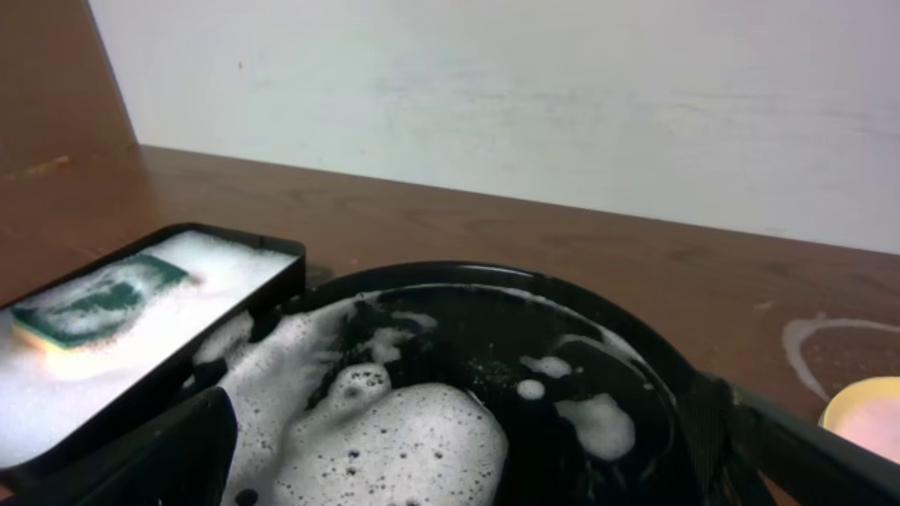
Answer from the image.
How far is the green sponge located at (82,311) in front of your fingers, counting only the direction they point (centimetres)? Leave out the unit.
23.3

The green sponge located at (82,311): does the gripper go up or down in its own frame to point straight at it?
down

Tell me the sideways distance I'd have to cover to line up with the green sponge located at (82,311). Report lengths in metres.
left 0.291

